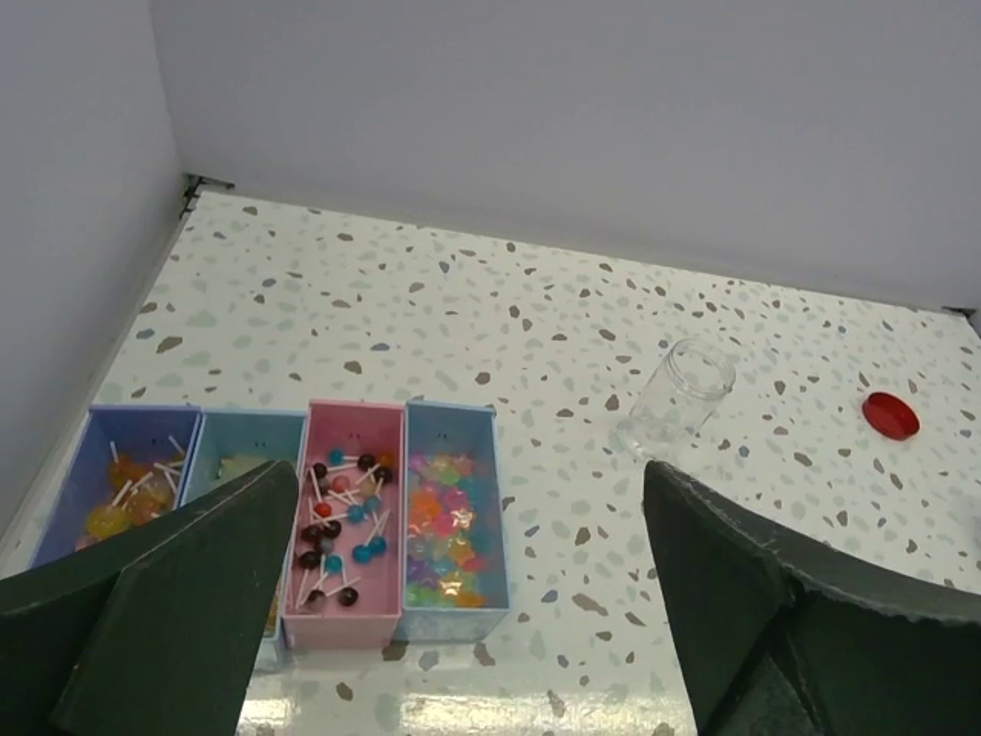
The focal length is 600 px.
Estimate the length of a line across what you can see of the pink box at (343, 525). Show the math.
True span ~ 17.8 cm
Edges: (342, 648), (345, 402)
Span in the image = sqrt((345 - 342)**2 + (648 - 402)**2) = 246 px
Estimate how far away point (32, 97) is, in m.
0.441
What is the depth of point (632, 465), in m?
0.588
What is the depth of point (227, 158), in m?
0.726
